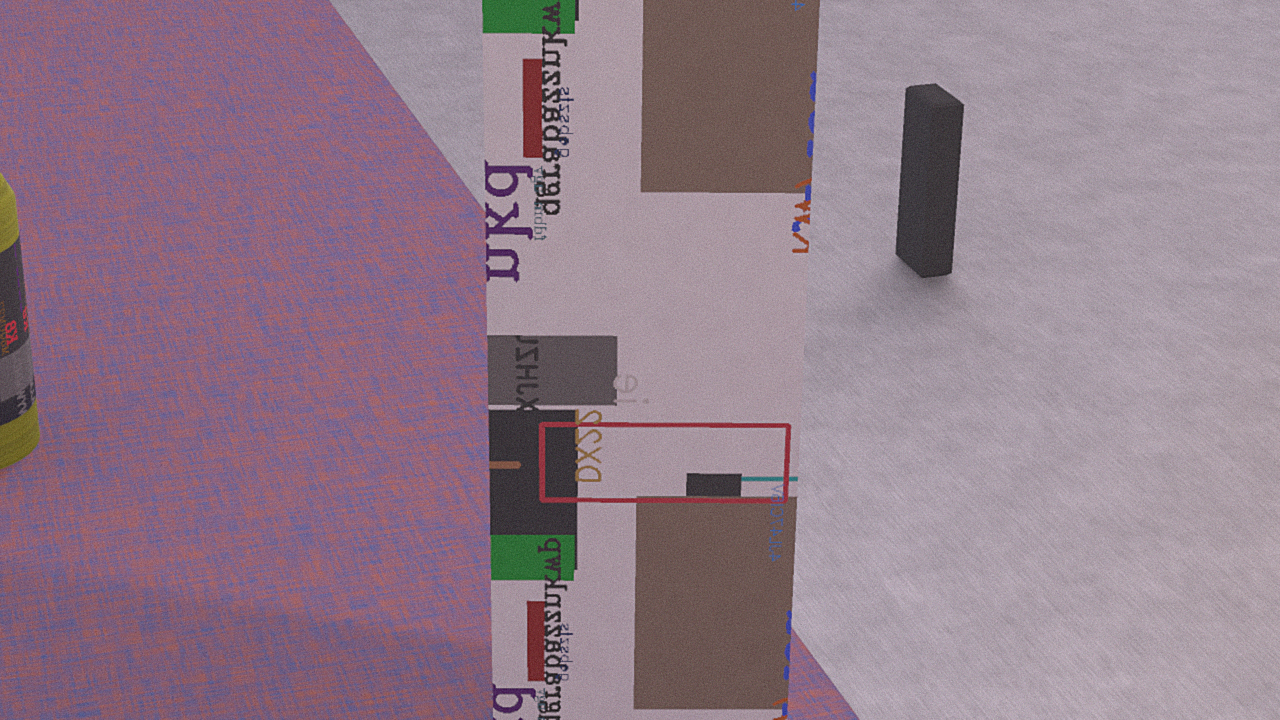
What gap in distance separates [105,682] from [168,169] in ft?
1.319

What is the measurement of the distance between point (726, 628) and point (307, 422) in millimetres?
385

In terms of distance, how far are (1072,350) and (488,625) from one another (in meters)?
1.996

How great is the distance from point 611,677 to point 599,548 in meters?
0.027

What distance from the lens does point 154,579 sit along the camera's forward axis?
711 millimetres

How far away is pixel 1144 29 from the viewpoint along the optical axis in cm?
368.9

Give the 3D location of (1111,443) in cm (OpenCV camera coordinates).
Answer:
(47.2, 8.4, 241.6)

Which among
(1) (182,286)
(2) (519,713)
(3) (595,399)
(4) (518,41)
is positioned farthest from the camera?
(1) (182,286)

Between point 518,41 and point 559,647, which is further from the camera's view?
point 559,647

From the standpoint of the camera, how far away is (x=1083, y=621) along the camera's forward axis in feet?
6.900

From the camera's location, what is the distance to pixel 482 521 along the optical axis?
0.745 m

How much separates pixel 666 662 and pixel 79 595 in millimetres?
306

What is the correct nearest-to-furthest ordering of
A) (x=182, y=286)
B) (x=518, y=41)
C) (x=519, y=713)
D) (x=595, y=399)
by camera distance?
(x=518, y=41) < (x=595, y=399) < (x=519, y=713) < (x=182, y=286)

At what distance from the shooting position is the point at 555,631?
1.454 ft

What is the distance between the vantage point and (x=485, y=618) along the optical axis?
69.3cm

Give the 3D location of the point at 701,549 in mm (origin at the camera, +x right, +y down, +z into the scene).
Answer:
(11, 34, 436)

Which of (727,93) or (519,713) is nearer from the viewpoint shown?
(727,93)

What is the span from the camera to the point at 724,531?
43.5 cm

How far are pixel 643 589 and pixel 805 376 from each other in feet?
6.943

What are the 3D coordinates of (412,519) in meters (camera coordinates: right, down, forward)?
(-0.070, 0.049, 0.746)

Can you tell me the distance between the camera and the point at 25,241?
0.946 m

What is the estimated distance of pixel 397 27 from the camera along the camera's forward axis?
3649 mm

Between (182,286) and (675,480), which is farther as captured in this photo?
(182,286)
